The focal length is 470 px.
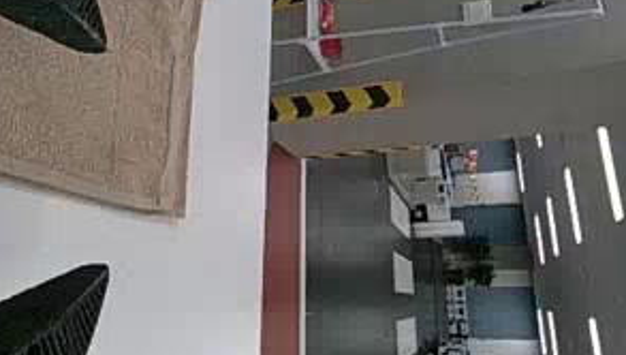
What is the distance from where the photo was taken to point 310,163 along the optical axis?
340.0cm

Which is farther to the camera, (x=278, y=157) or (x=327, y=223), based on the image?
(x=327, y=223)

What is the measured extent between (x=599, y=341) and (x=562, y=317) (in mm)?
2662

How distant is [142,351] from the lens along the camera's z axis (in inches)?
13.77

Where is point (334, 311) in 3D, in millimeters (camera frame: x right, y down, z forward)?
(158, 1029, 3653)

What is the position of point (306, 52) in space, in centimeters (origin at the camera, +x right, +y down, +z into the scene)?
(-3.6, -63.9, 234.5)

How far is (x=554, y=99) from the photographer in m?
2.19

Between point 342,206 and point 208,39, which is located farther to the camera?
point 342,206

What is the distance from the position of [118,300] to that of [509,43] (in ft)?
6.79

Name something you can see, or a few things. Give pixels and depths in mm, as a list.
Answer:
- towel (41, 84): 270 mm

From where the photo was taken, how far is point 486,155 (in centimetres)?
1342.4

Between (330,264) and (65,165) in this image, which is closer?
(65,165)

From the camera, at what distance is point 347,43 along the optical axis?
7.575 ft

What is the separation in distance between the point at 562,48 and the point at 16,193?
2.15 meters

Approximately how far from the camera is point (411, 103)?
2218 millimetres

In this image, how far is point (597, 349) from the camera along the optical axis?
7109 mm

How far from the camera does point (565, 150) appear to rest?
8024mm

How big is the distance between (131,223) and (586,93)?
89.79 inches
